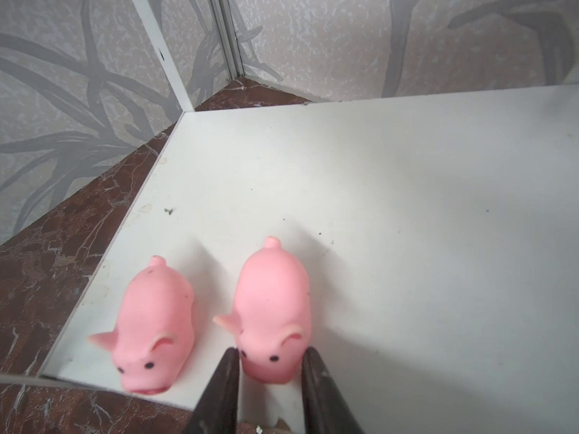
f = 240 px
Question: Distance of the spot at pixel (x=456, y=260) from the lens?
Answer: Roughly 4.7 inches from the viewpoint.

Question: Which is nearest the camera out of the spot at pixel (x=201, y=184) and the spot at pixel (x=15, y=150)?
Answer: The spot at pixel (x=201, y=184), it seems.

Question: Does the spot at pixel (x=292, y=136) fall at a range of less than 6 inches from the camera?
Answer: nope

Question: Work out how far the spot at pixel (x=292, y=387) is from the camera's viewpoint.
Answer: I'd estimate 3.8 inches.

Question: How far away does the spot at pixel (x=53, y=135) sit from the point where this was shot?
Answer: About 16.2 inches from the camera.

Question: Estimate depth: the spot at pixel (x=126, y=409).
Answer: Approximately 9.2 inches.

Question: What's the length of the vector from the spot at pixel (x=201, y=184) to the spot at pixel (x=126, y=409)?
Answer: Best guess: 9.4 inches.

